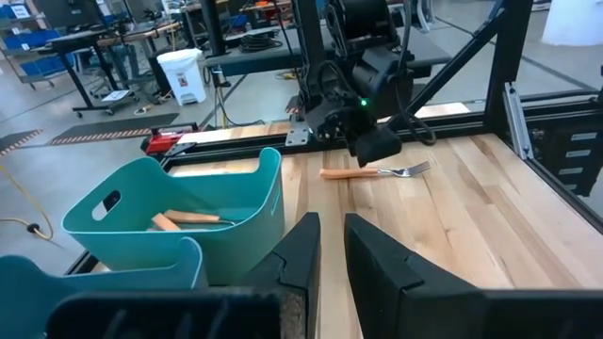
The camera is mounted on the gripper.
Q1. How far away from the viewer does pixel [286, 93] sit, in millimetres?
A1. 3636 millimetres.

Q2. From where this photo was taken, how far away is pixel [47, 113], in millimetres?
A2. 4308 millimetres.

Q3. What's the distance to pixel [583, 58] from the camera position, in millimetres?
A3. 3105 millimetres.

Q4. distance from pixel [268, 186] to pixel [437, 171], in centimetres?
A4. 30.7 centimetres.

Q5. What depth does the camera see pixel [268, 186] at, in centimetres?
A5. 49.8 centimetres.

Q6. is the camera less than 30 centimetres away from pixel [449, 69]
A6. No.

